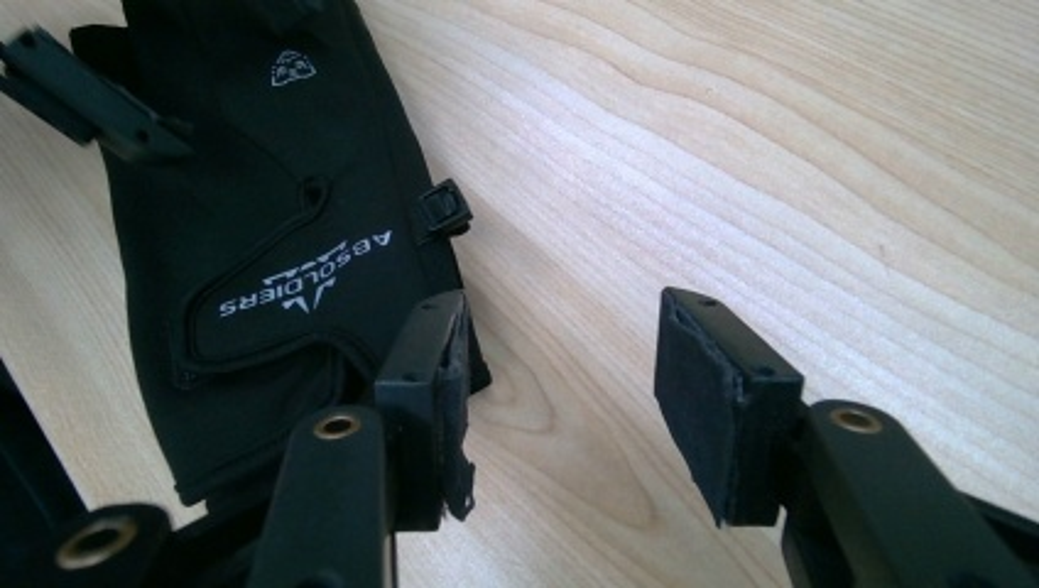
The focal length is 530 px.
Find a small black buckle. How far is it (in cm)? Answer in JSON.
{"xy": [444, 214], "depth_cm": 15.1}
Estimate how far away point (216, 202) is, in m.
0.176
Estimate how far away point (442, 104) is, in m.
0.199
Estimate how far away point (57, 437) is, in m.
0.175
